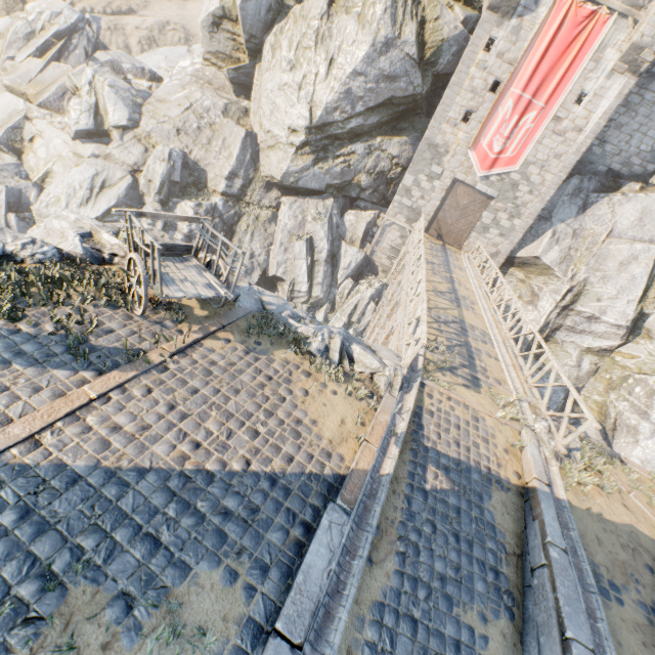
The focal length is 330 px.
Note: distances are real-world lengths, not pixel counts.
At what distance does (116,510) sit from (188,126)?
2792 centimetres

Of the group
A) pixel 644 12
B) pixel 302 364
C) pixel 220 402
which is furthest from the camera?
pixel 644 12

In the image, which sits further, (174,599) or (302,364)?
(302,364)

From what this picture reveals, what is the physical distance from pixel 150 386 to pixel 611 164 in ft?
97.8

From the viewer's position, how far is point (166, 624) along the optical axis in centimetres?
330

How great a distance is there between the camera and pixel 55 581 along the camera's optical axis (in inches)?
124

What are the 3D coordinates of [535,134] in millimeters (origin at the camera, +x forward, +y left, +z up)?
(19703, -12530, 11606)

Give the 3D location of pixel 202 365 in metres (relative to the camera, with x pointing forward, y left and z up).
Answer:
(6.16, 2.36, -0.72)

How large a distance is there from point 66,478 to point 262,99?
2661 cm

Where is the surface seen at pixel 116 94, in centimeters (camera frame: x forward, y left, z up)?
(2358, 1522, 1676)

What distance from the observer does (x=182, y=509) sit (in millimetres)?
4168

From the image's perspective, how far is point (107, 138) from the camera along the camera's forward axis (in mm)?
23953

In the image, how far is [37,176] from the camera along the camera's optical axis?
22500 mm

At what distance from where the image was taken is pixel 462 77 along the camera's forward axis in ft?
63.6

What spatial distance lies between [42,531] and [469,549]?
6344 mm

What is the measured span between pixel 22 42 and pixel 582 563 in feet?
139

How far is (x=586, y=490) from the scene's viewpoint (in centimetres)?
758

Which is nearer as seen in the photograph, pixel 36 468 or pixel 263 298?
pixel 36 468

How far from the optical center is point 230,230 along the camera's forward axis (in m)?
24.3

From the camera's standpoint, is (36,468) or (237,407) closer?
(36,468)

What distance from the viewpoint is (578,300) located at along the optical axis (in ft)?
71.1

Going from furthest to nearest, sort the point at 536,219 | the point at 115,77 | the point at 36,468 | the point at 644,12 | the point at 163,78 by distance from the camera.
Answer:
the point at 163,78, the point at 115,77, the point at 536,219, the point at 644,12, the point at 36,468

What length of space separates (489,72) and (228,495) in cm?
2487
